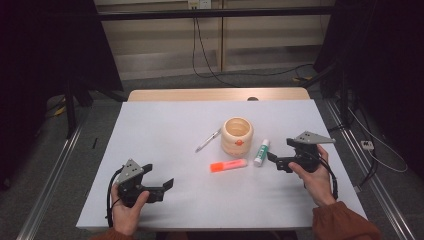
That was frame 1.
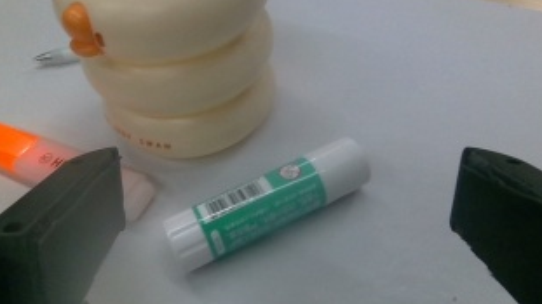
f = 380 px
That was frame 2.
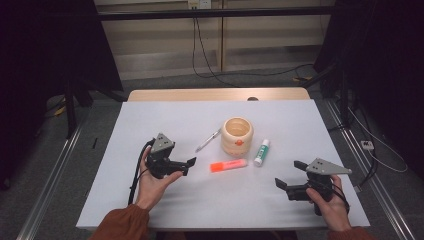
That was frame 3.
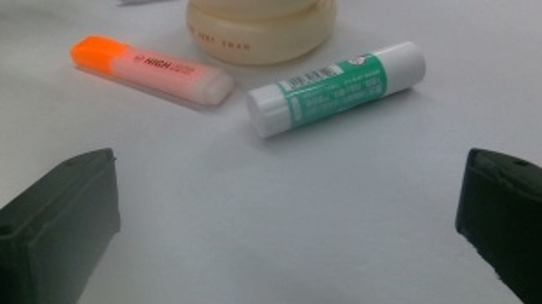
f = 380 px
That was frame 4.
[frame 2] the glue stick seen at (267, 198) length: 4 inches
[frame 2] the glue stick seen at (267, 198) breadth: 1 inch
